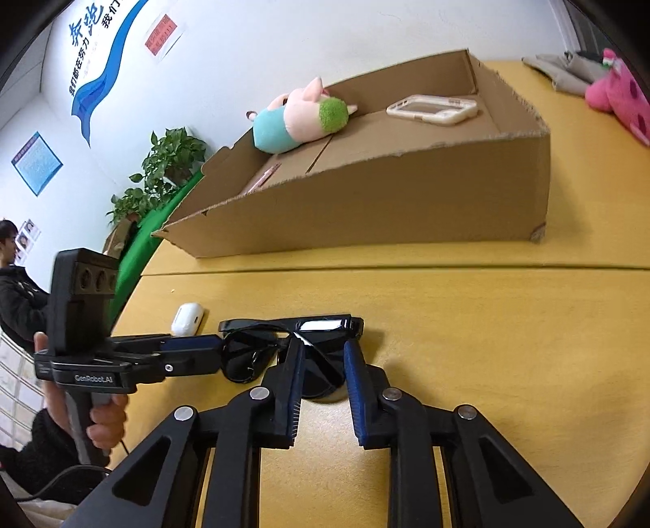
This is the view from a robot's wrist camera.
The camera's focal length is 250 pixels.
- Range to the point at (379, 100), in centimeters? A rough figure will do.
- 35 centimeters
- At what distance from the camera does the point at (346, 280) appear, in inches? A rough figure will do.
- 7 inches
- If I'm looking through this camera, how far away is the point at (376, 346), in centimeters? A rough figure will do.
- 15 centimeters
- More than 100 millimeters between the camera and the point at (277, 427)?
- no
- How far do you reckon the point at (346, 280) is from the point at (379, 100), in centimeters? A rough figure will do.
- 37 centimeters
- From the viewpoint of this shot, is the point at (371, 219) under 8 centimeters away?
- no
